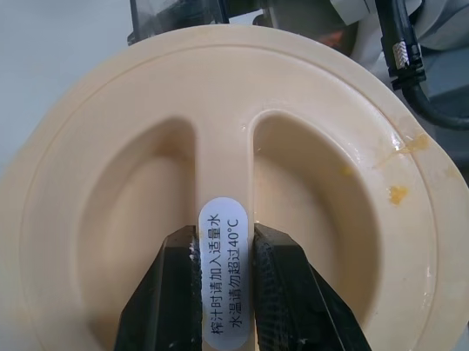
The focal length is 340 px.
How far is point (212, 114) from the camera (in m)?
0.10
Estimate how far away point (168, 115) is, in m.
0.10
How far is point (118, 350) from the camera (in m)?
0.06
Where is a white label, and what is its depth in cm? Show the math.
Location: (222, 219)
Edges: (222, 197), (227, 350)
Span in the image = √((227 - 222)² + (350 - 197)²) = 153 px
True span ≈ 4.1 cm
Depth = focal length · true span / span in the image = 340 · 4.1 / 153 = 9.1 cm
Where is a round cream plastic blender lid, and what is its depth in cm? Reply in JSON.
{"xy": [257, 116], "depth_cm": 9.7}
